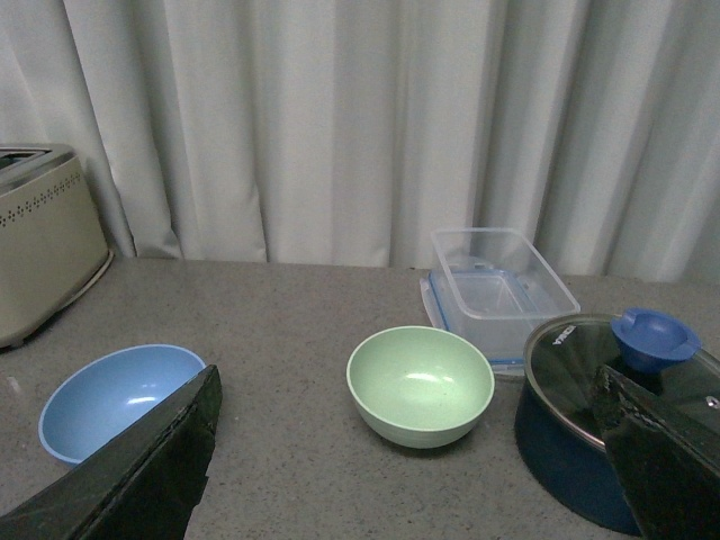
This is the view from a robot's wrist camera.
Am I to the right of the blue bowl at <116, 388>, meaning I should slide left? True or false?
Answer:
true
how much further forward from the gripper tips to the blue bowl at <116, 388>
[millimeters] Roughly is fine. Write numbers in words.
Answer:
two hundred fifty-three millimetres
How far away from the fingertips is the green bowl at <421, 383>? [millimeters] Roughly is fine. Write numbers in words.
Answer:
three hundred eighty-nine millimetres
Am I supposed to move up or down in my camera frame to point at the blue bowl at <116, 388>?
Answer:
down
